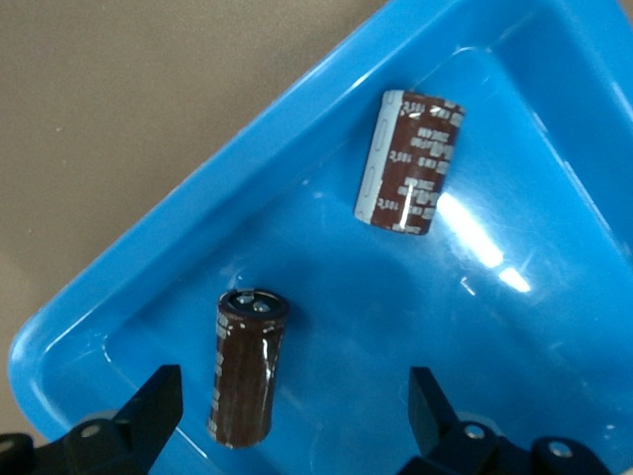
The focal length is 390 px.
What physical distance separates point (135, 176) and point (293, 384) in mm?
117

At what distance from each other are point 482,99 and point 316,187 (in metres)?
0.073

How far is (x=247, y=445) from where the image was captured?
0.524 ft

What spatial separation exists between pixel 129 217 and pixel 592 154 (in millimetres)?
187

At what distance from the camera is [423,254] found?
163 millimetres

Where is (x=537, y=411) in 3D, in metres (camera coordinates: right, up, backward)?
(0.104, -0.082, -0.178)

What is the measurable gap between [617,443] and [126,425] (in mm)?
213

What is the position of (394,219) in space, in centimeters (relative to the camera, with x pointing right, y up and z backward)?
(2.7, 0.6, -13.2)

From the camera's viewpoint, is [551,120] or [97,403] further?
[97,403]

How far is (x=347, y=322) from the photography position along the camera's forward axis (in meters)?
0.172

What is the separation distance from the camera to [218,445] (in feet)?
0.624

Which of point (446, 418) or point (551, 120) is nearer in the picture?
point (446, 418)

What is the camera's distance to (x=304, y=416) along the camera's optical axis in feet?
0.607

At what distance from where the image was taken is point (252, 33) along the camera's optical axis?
0.149 m

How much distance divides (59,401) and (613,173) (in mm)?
238

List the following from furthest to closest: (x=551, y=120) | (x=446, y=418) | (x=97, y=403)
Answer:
(x=97, y=403) > (x=551, y=120) > (x=446, y=418)

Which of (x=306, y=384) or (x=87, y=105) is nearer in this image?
(x=87, y=105)

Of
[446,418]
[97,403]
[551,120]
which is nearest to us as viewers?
[446,418]

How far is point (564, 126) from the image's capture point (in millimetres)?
142

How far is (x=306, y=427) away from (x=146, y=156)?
0.145m

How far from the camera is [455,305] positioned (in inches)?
6.58

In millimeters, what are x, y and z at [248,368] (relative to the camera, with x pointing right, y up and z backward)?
(-27, -51, -150)

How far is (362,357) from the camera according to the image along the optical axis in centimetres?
17.6
